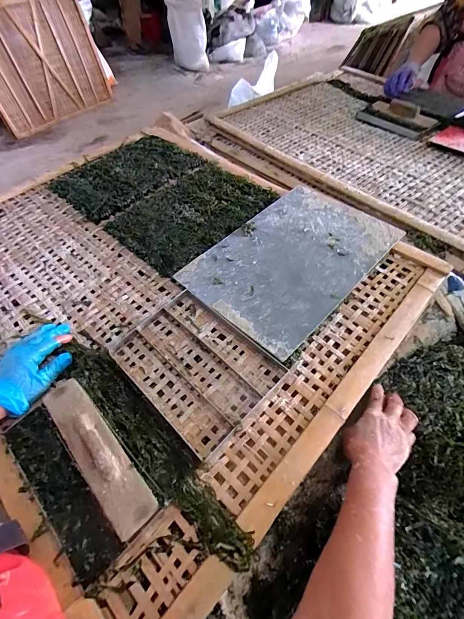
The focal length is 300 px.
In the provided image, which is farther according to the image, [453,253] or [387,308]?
[453,253]

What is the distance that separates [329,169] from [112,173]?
61.1 centimetres

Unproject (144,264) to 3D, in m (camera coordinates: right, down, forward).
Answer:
(-0.185, -0.096, 0.641)

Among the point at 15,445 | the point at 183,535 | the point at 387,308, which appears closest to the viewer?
the point at 183,535

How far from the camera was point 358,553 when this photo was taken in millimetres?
290

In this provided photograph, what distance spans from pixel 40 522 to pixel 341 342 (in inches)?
19.69

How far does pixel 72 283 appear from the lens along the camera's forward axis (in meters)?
0.638

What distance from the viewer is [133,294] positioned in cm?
60.1

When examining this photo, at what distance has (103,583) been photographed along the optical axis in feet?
1.126

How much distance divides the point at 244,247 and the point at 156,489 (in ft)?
1.497

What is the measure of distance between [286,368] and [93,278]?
44.1cm

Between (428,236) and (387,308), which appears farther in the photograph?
(428,236)

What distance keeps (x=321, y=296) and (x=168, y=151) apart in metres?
0.659

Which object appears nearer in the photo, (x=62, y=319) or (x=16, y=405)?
(x=16, y=405)

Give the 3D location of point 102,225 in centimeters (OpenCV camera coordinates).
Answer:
(-30.9, -19.9, 72.2)

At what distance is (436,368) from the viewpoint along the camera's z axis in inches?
20.98

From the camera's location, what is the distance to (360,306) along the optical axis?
0.562m

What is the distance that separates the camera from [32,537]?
0.374m

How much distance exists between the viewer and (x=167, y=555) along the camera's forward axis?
365mm

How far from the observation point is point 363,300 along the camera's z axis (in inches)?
22.46

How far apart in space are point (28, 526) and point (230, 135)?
3.701ft

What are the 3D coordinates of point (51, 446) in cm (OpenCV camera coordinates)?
(-25.7, 19.5, 42.9)

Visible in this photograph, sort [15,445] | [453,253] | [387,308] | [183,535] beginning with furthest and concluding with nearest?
[453,253] > [387,308] > [15,445] > [183,535]
